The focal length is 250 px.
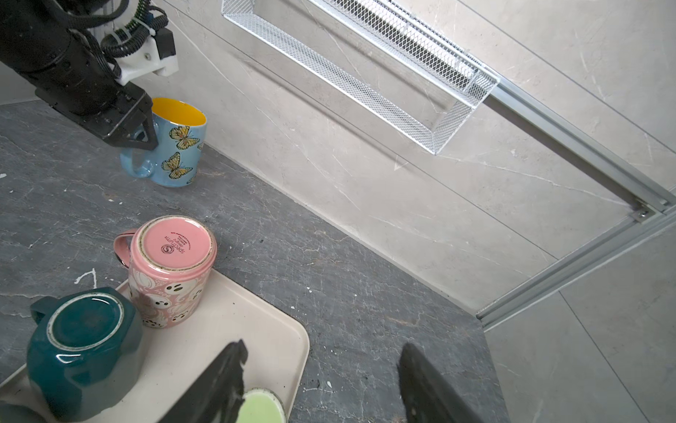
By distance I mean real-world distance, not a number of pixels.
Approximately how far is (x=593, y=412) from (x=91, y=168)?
3.195 feet

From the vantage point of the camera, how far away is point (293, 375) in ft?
1.156

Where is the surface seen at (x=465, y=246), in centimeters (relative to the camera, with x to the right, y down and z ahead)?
(32.0, 8.4, 64.9)

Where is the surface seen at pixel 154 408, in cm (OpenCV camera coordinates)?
(-20.3, 20.4, 25.8)

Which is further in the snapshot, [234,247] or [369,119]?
[369,119]

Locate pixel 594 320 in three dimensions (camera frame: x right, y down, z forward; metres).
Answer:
(0.515, 0.205, 0.535)

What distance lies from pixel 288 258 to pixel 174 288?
0.822 feet

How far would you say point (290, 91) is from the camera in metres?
0.551

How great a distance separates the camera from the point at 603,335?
510 mm

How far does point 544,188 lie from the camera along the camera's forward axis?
1.803ft

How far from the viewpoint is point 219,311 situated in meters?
0.358

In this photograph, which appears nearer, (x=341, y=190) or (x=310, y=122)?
(x=310, y=122)

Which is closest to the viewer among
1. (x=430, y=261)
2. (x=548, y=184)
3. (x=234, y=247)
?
(x=234, y=247)

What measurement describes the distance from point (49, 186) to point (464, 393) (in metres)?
0.801

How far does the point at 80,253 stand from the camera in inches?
12.48

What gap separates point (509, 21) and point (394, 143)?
0.257 metres

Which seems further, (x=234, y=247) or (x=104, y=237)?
(x=234, y=247)

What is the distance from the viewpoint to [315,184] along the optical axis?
647mm

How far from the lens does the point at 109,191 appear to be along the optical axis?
396mm

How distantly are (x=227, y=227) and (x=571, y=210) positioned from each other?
0.718m

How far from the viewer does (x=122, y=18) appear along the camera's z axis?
244mm

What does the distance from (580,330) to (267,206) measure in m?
0.707

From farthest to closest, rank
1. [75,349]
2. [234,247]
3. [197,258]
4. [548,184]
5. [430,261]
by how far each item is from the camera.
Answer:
1. [430,261]
2. [548,184]
3. [234,247]
4. [197,258]
5. [75,349]
